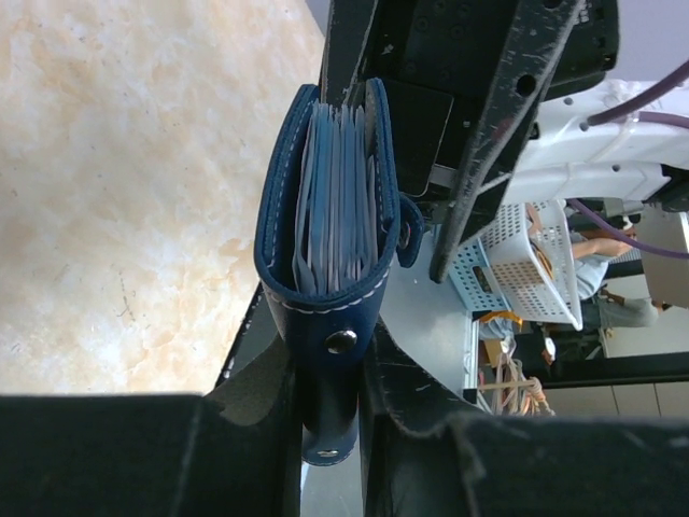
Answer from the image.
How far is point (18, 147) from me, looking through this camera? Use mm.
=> 253
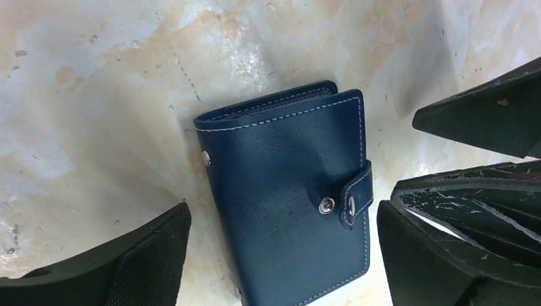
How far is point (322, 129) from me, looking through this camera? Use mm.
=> 151
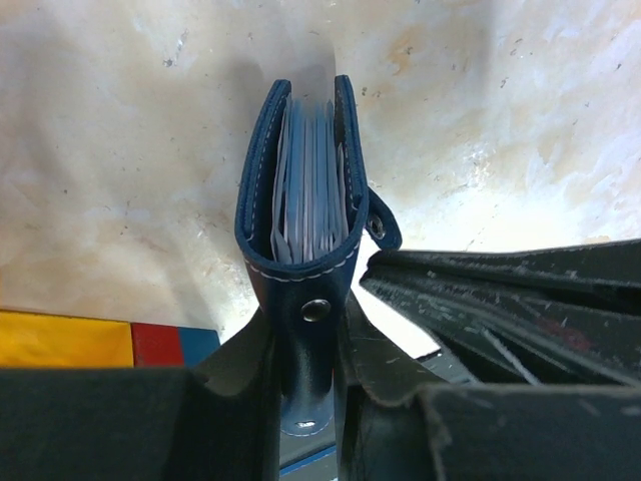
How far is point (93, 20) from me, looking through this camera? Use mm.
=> 107
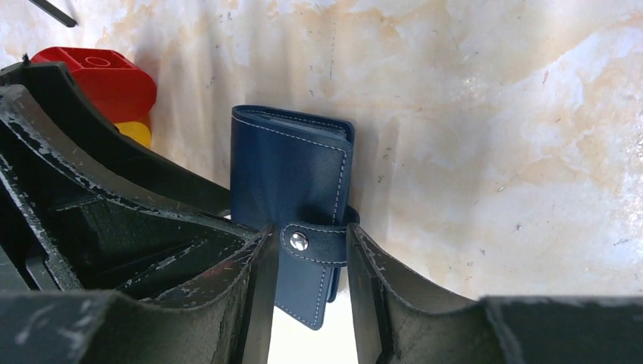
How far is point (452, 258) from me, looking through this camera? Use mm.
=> 150
